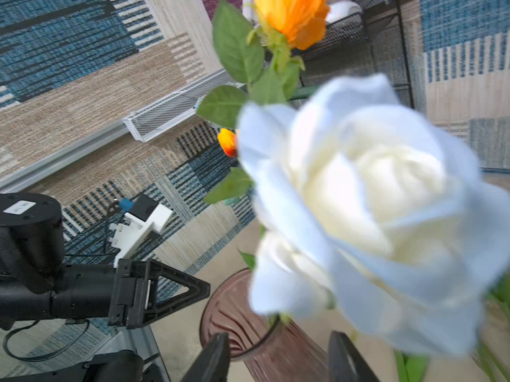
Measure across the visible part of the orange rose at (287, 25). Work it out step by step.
Physical size: about 5.6 cm
Endpoints: (260, 25), (325, 25)
Size in pixels = 325 - 260 = 65 px
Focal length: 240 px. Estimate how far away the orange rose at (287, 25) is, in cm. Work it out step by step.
Depth = focal length * physical size / size in pixels = 240 * 5.6 / 65 = 20.7 cm
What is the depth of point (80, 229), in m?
0.569
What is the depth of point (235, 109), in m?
0.211
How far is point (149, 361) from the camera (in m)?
0.520
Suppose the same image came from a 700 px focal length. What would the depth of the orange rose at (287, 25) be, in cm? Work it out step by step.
Depth = focal length * physical size / size in pixels = 700 * 5.6 / 65 = 60.3 cm
